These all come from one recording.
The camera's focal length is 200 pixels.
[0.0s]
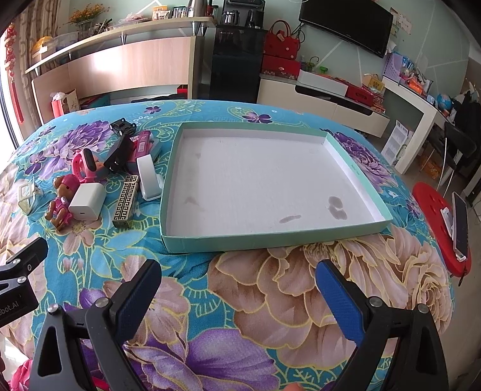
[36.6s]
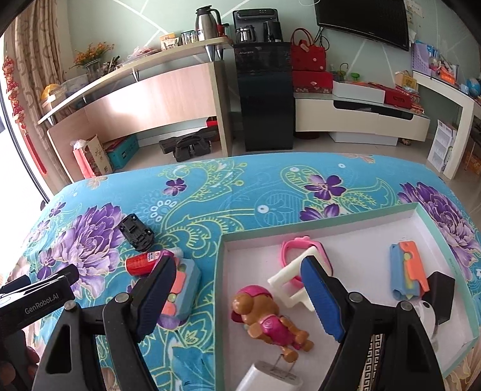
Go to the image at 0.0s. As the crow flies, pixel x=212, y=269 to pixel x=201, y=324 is 5.5 centimeters.
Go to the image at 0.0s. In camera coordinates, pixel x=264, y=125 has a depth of 34.3 centimeters.
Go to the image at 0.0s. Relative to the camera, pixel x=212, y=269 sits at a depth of 17.5 centimeters.
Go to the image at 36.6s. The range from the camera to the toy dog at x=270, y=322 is 12.2 centimeters.
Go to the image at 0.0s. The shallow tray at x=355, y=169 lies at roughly 29.1 centimeters from the camera.
